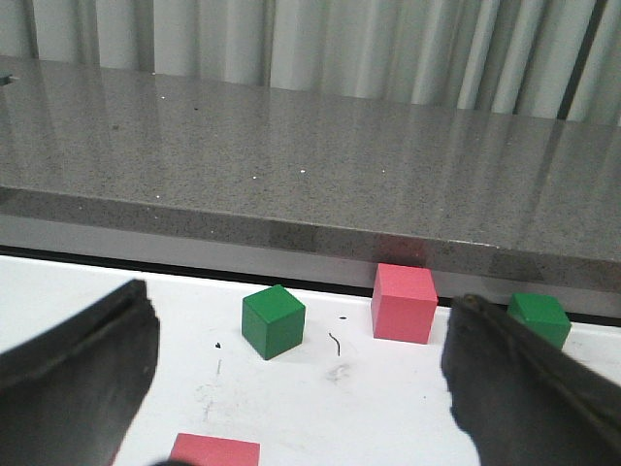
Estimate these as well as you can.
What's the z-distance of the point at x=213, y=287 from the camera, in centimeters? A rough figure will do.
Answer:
around 58 centimeters
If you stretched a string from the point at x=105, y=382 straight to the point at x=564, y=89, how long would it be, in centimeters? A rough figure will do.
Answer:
around 122 centimeters
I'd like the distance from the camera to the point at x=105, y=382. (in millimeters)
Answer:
around 88 millimeters
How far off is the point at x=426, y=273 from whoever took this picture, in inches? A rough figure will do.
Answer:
around 21 inches
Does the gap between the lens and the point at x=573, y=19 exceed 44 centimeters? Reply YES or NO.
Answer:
YES
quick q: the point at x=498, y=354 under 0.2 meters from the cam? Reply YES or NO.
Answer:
YES
